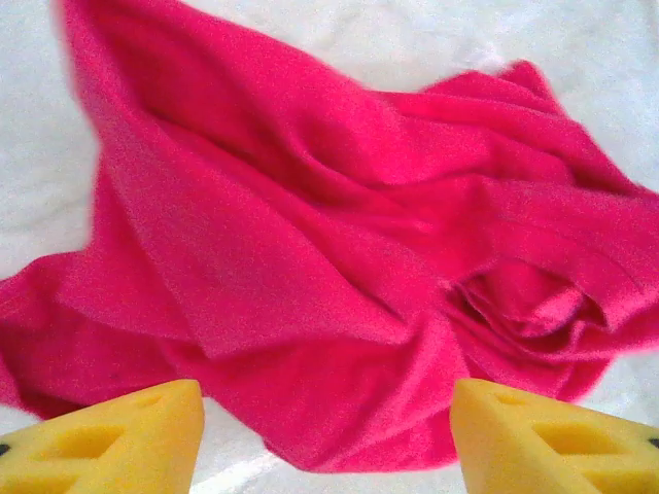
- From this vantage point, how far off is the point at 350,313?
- Around 0.163 m.
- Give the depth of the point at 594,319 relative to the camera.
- Around 0.223 m.
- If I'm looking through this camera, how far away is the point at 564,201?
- Around 0.213 m.
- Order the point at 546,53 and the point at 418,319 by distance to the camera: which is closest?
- The point at 418,319.
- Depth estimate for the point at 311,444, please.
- Around 0.183 m.
